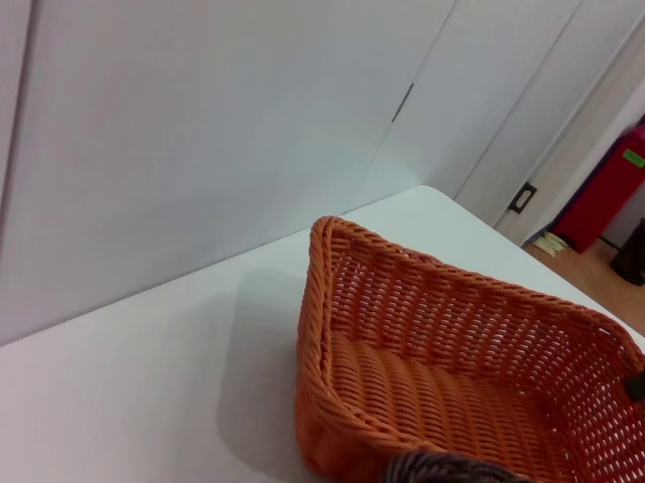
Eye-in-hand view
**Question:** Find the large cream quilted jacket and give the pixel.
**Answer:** I don't see any large cream quilted jacket in this image.

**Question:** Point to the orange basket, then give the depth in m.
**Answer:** 455,372, 0.57 m

